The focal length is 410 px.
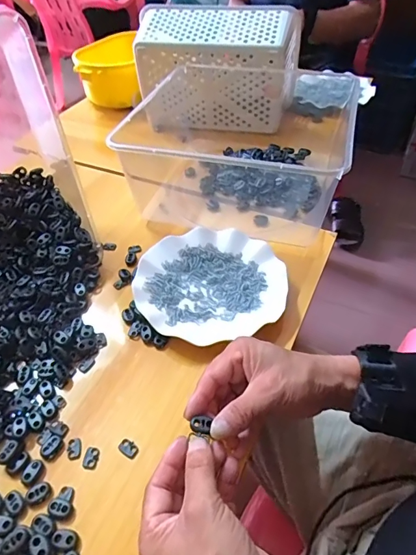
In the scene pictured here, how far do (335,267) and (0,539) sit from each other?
106.4 centimetres

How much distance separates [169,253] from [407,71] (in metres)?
1.58

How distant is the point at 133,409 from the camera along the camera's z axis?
1.356 ft

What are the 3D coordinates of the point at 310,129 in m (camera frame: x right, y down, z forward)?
(0.215, -0.311, 0.851)

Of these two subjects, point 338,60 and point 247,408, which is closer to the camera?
point 247,408

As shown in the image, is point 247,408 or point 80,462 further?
point 80,462

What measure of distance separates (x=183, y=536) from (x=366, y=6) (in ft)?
4.15

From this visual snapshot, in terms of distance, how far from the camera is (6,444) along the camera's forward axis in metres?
0.39

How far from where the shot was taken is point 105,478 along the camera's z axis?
14.75 inches

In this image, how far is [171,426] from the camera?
40.1 cm

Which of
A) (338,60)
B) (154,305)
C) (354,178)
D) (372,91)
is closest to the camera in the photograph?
(154,305)

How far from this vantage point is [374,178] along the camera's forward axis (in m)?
1.61

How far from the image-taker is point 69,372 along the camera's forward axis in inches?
17.50

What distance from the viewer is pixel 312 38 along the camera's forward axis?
1.21 m

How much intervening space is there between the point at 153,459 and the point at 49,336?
184 millimetres

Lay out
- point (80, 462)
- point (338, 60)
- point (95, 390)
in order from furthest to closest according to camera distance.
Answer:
point (338, 60) > point (95, 390) > point (80, 462)

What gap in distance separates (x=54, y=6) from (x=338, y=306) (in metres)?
1.66

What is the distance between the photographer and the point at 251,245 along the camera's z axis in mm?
548

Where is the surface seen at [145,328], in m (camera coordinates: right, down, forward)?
(-0.073, 0.058, 0.475)

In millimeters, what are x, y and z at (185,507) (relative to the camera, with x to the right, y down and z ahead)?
(-15, 157, 288)

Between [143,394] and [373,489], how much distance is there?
0.804 ft

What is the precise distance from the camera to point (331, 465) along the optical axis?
446 millimetres

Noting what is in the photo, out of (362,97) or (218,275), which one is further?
(362,97)
